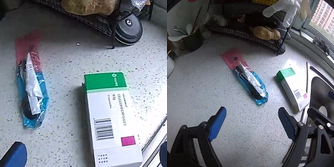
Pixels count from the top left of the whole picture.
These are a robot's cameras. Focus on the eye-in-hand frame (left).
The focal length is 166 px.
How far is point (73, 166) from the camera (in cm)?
18.7
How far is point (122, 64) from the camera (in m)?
0.270
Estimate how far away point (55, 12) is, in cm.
36.4
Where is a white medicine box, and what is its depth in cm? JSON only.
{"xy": [112, 122], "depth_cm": 19.2}
